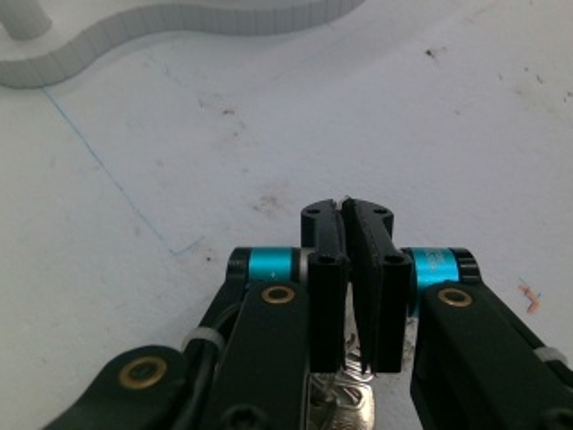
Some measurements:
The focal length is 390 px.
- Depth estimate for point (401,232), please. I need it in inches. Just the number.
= 6.2
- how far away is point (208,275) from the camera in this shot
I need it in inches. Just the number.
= 5.9
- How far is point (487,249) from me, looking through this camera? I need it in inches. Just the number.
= 6.0
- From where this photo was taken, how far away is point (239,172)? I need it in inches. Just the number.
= 6.8
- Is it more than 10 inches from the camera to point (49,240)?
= no
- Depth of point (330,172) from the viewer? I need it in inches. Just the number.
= 6.8
